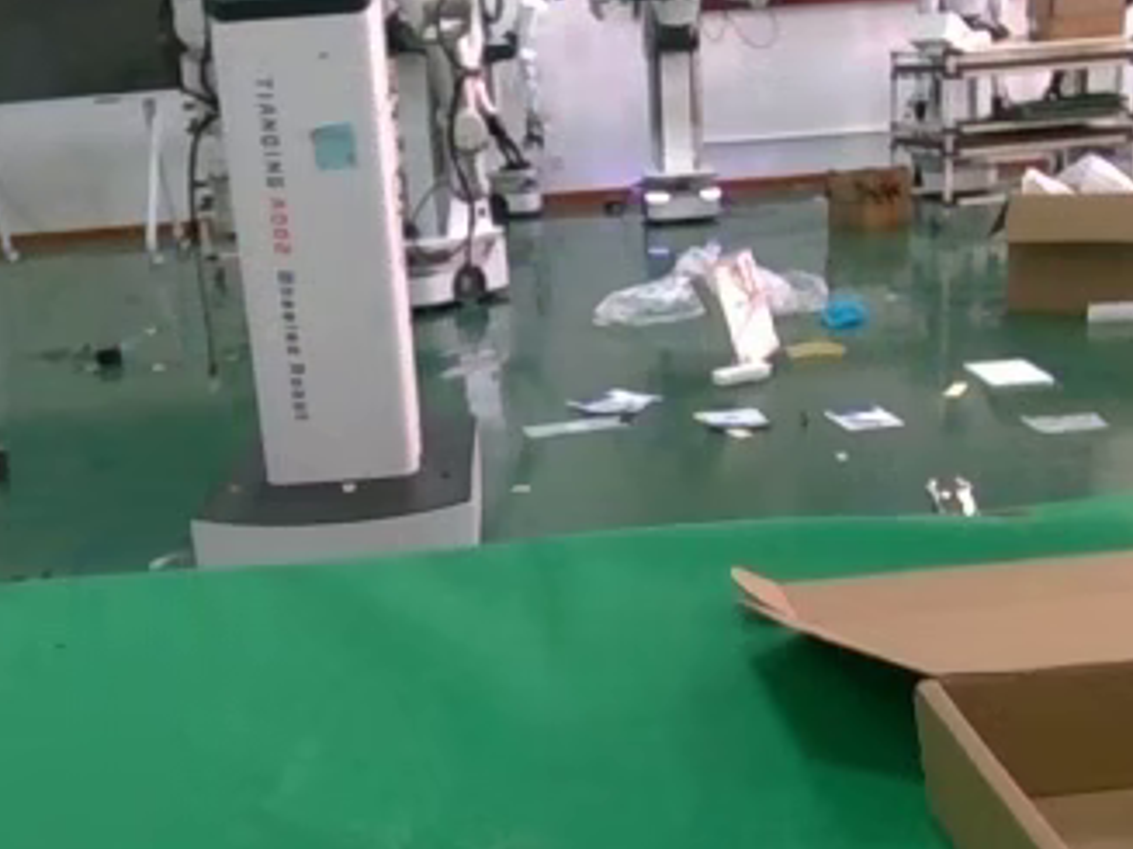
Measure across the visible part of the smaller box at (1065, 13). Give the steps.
True span ≈ 36.3 cm
Edges: (1030, 13), (1124, 13)
Span in pixels = 1124 - 1030 = 94 px
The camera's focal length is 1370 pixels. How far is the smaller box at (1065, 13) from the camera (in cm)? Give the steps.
Distance = focal length × true span / span in pixels = 1370 × 36.3 / 94 = 529.1 cm
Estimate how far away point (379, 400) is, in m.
2.38
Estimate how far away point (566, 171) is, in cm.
642.3
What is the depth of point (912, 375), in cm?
383.7
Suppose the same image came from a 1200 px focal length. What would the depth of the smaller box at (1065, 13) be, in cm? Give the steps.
Distance = focal length × true span / span in pixels = 1200 × 36.3 / 94 = 463.4 cm
